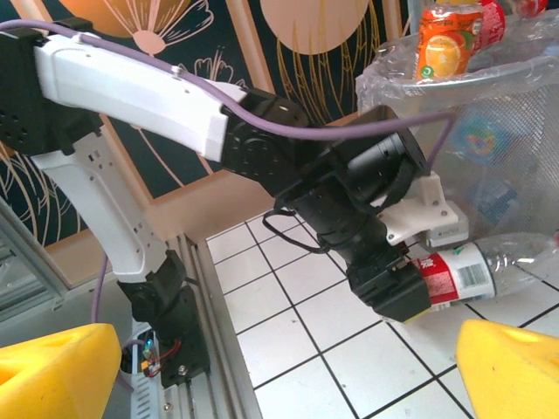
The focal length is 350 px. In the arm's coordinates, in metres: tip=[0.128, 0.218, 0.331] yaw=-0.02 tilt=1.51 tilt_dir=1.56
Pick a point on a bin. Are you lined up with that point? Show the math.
Bin: at (495, 166)
Going straight down, the gripper lands: below the image
Offset right in the image ≈ 0.222 m
Offset up in the image ≈ 0.314 m
Image right, in the arm's axes = (cos(yaw), sin(yaw)) = (cos(-0.02), sin(-0.02)) = (1.000, -0.020)
Image up, in the arm's axes = (-sin(yaw), cos(yaw)) = (0.020, 1.000)
Move = offset right × image right + offset up × image up = 0.222 × (1.000, -0.020) + 0.314 × (0.020, 1.000) = (0.228, 0.310) m
Target = tip + move = (0.128, 0.218) + (0.228, 0.310) = (0.356, 0.528) m
Length of the move = √(0.228² + 0.310²) = 0.385 m
Lined up (within 0.02 m)? 0.385 ≥ 0.02, so no
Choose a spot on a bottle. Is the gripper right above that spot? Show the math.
Bottle: at (492, 266)
Going straight down, the gripper lands: below the image
Offset right in the image ≈ 0.173 m
Offset up in the image ≈ 0.225 m
Image right, in the arm's axes = (cos(yaw), sin(yaw)) = (cos(-0.02), sin(-0.02)) = (1.000, -0.020)
Image up, in the arm's axes = (-sin(yaw), cos(yaw)) = (0.020, 1.000)
Move = offset right × image right + offset up × image up = 0.173 × (1.000, -0.020) + 0.225 × (0.020, 1.000) = (0.177, 0.222) m
Target = tip + move = (0.128, 0.218) + (0.177, 0.222) = (0.305, 0.440) m
Length of the move = √(0.177² + 0.222²) = 0.284 m
Lined up (within 0.02 m)? 0.284 ≥ 0.02, so no
